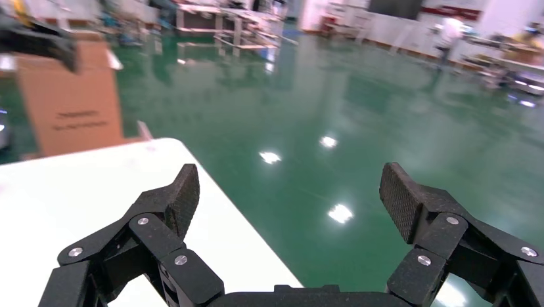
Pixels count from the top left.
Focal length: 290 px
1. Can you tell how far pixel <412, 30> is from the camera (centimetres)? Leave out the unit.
578.5
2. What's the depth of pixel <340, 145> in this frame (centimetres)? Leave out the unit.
251.5
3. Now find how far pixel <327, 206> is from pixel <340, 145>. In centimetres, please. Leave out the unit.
82.0
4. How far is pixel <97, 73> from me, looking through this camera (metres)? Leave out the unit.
1.390
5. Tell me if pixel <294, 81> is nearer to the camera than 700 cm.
Yes.
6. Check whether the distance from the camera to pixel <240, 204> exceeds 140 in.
No.
